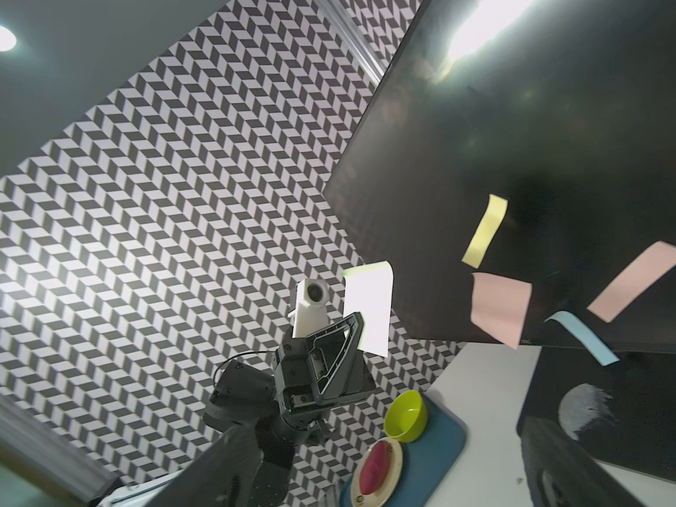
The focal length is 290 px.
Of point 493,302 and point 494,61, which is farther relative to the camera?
point 493,302

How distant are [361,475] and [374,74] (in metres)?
0.817

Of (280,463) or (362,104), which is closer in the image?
(280,463)

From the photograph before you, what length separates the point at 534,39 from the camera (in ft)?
0.634

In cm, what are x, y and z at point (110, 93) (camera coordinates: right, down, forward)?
(-44.1, -29.0, 63.2)

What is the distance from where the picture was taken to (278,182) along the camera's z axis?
68.4 cm

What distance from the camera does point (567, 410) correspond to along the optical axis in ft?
1.353

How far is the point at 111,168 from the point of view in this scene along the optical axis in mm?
636

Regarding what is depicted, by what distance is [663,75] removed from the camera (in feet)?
0.500

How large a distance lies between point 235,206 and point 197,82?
0.246m

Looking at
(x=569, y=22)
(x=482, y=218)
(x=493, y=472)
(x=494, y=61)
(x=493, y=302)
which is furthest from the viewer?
(x=493, y=472)

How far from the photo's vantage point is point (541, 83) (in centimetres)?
20.1

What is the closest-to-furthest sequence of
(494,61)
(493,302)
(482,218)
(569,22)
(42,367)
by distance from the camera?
1. (569,22)
2. (494,61)
3. (482,218)
4. (493,302)
5. (42,367)

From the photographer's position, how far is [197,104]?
0.655m

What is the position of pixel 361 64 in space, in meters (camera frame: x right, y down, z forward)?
(0.057, -0.396, 0.675)

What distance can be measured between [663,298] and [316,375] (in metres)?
0.297

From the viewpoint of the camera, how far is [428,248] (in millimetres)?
389

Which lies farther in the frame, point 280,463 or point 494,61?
point 280,463

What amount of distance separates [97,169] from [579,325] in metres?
0.824

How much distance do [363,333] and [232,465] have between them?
178mm

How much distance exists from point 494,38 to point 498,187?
0.110 m

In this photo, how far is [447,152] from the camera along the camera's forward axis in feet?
0.960

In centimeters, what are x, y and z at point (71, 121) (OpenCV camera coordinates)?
(-50.3, -23.3, 62.1)
